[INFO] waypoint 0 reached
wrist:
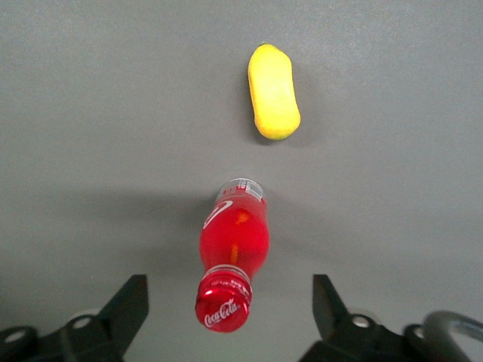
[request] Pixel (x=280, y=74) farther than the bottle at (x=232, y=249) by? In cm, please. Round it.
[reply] 7 centimeters.
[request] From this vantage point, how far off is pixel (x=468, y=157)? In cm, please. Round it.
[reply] 31 centimeters.
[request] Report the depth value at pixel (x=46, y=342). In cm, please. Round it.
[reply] 10 centimeters.
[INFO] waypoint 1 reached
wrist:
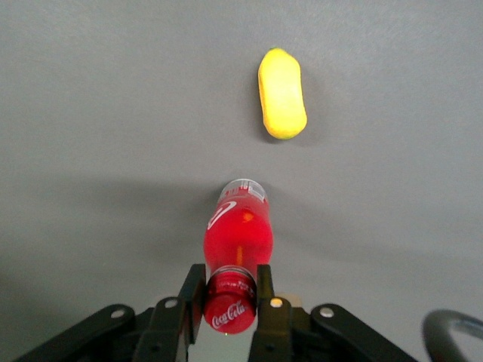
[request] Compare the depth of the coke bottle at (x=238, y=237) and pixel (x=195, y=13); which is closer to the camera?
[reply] The coke bottle at (x=238, y=237).
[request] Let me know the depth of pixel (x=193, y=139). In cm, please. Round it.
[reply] 32 centimeters.
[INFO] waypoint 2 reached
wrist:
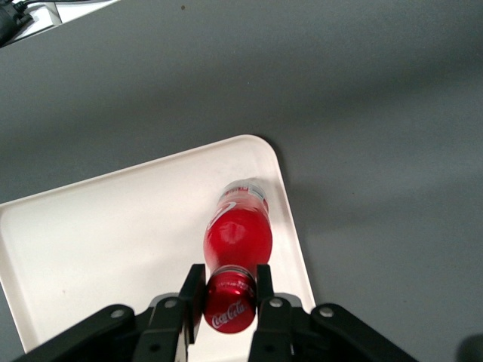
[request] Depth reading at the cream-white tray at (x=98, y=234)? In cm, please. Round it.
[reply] 35 centimeters.
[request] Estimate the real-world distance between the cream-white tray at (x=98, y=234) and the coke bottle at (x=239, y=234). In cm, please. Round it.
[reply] 24 centimeters.
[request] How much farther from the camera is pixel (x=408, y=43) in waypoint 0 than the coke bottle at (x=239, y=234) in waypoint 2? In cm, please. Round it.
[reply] 10 centimeters.
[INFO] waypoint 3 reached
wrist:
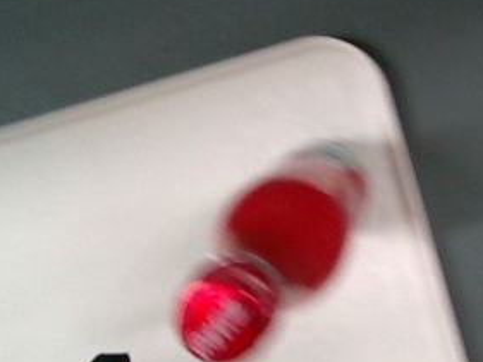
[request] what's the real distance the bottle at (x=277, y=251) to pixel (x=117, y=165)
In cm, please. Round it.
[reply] 17 centimeters.
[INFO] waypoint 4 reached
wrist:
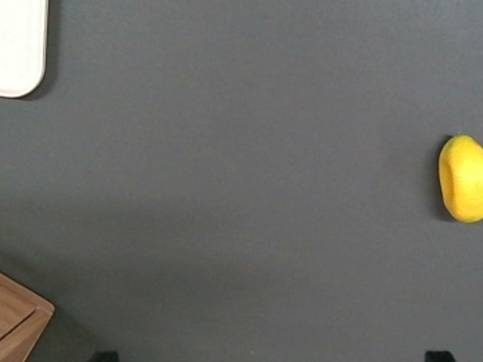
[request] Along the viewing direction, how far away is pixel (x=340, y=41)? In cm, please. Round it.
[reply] 49 centimeters.
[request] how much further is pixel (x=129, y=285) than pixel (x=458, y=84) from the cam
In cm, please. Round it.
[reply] 8 centimeters.
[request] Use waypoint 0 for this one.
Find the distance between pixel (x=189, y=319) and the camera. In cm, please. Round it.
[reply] 35 centimeters.
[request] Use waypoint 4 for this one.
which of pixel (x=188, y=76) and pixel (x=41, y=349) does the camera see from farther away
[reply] Pixel (x=41, y=349).
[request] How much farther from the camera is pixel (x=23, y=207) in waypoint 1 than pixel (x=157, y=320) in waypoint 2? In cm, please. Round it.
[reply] 24 centimeters.
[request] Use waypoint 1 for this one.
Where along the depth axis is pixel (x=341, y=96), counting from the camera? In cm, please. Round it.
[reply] 31 centimeters.
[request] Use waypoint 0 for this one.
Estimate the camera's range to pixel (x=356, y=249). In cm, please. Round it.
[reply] 33 centimeters.
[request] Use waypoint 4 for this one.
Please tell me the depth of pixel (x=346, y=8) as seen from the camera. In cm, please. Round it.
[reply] 49 centimeters.
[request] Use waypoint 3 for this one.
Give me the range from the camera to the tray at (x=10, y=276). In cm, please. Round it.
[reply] 40 centimeters.
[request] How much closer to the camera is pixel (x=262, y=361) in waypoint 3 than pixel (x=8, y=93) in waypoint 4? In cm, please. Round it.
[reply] 15 centimeters.
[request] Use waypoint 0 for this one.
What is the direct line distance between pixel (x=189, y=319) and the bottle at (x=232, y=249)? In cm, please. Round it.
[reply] 23 centimeters.
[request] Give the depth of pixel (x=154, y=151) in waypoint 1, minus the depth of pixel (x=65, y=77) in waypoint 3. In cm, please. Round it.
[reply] -5 centimeters.
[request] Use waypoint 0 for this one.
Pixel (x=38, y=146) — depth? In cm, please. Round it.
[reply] 30 centimeters.
